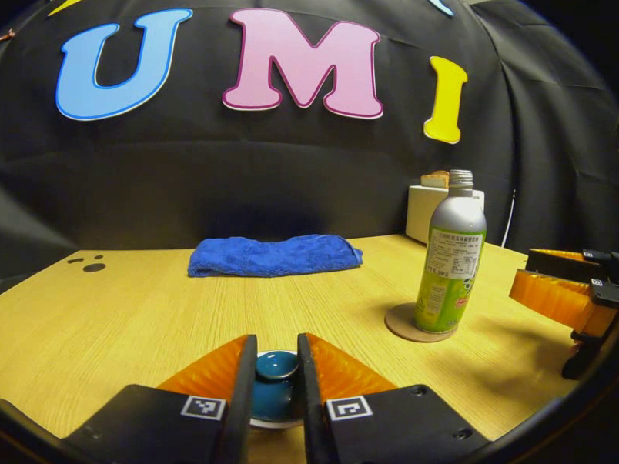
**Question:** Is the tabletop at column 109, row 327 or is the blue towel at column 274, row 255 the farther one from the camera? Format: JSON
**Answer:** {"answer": "blue towel"}

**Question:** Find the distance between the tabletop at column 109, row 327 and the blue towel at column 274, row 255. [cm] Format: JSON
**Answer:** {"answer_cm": 35.1}

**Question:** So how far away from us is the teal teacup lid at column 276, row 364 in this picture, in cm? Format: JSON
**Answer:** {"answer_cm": 11.4}

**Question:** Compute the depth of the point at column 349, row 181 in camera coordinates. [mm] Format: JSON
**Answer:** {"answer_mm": 627}

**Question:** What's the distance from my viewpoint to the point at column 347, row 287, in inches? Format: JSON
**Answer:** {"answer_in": 15.4}

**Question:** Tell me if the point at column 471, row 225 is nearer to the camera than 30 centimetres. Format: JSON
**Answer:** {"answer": true}

